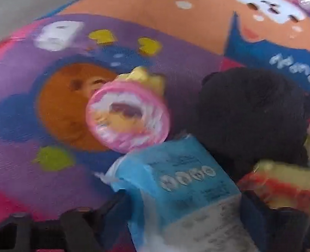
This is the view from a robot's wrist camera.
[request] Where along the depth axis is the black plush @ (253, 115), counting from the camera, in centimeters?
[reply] 16.6 cm
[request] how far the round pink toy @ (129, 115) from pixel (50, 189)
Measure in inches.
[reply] 2.8 in
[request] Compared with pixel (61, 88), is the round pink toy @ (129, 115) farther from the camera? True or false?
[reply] false
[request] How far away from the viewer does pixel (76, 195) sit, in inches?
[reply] 7.0 in
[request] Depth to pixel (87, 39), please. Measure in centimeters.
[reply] 25.0 cm
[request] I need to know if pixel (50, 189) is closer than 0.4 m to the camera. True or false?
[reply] true
